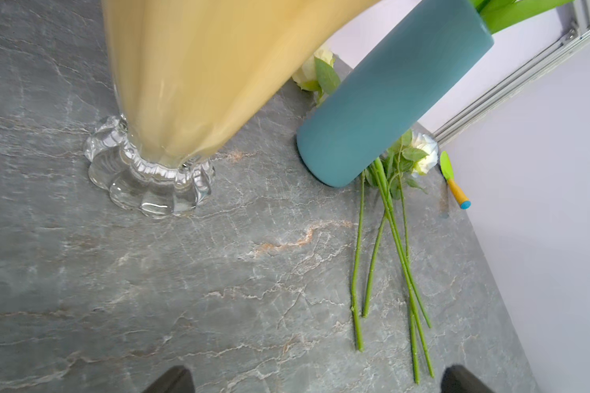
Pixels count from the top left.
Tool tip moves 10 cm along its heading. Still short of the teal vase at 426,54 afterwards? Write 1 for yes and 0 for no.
1

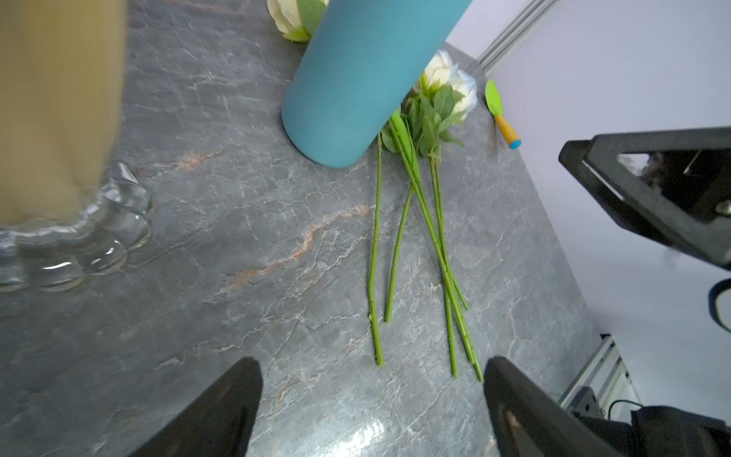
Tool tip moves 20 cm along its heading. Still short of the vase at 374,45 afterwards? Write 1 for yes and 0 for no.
0

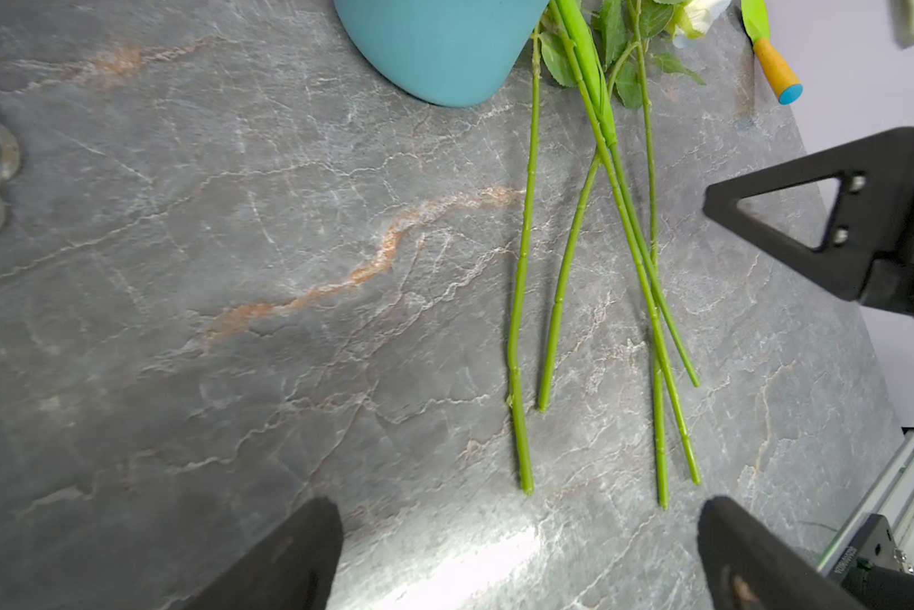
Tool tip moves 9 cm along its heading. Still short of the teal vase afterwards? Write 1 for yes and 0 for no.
1

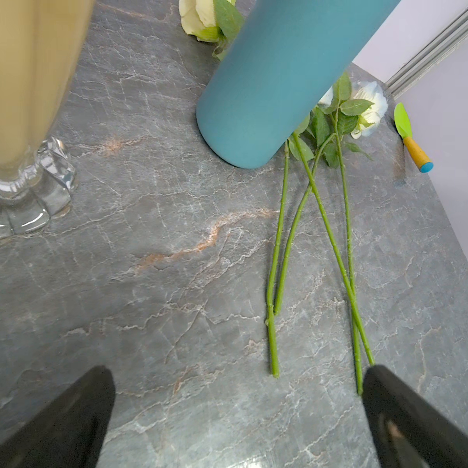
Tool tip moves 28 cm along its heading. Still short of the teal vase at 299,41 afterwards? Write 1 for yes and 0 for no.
0

